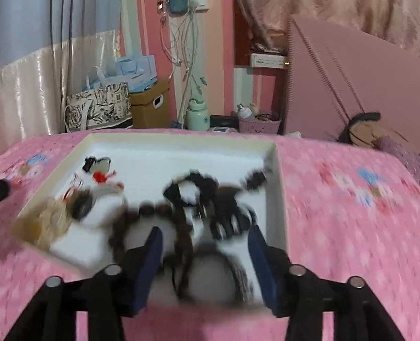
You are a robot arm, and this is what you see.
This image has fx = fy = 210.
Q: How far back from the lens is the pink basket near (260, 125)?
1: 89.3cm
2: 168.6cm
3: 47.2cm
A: 1
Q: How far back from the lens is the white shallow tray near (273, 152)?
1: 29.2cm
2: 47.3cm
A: 1
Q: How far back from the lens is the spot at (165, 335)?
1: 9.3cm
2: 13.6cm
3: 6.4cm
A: 2
